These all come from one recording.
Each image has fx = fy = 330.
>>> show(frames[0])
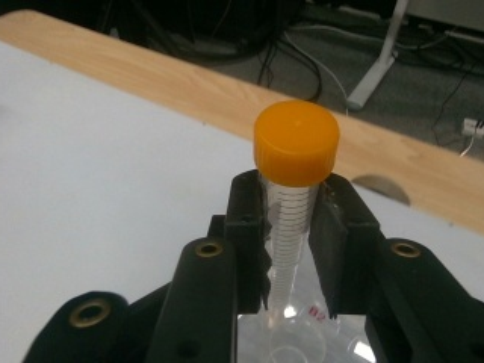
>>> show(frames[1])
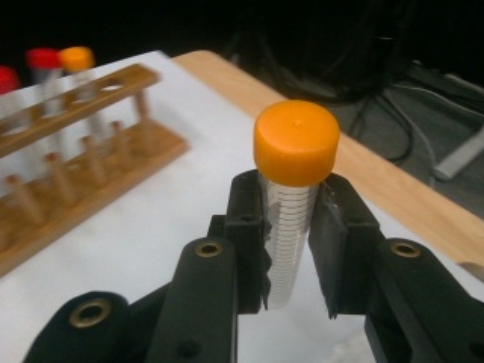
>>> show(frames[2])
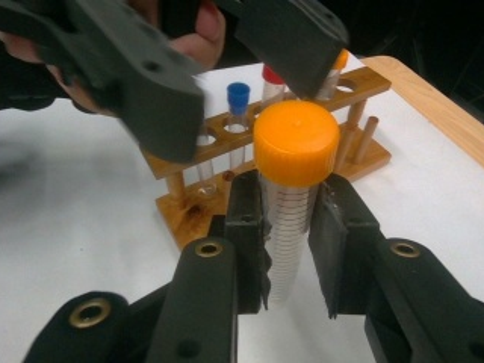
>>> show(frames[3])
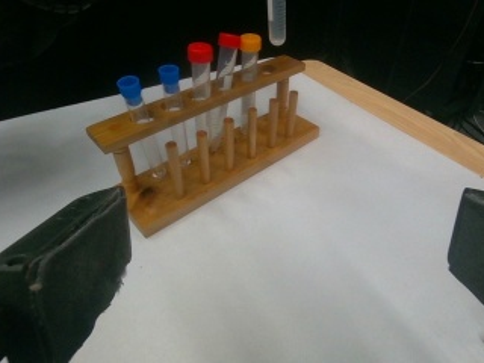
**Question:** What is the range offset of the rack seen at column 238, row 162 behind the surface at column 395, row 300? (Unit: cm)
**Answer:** Looks like 10.5 centimeters.

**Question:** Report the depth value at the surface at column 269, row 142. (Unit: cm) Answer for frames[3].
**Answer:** The depth is 36.4 centimeters.

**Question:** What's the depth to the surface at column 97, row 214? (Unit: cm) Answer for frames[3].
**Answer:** Roughly 7.4 centimeters.

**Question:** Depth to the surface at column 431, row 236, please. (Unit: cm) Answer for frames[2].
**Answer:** About 29.4 centimeters.

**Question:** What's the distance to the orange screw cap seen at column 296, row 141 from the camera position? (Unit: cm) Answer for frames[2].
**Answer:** Close to 6.2 centimeters.

